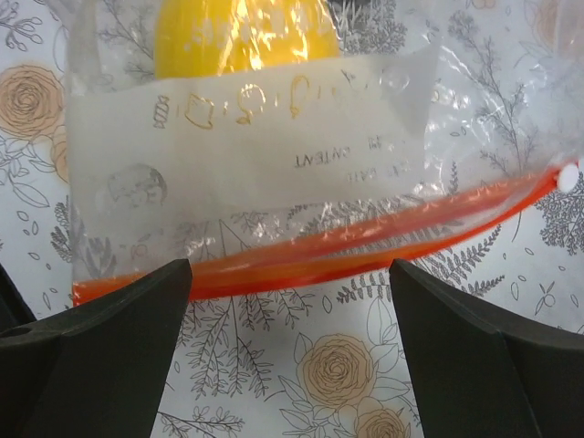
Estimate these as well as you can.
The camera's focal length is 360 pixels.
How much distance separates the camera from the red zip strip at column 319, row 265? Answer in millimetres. 186 millimetres.
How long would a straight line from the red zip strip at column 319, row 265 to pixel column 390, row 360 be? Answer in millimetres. 65 millimetres.
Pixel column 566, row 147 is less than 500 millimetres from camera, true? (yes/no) Yes.
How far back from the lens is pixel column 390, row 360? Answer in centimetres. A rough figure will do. 19 centimetres.
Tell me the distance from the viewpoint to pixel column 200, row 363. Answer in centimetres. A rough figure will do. 19 centimetres.
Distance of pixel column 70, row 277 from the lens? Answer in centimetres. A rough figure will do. 18 centimetres.
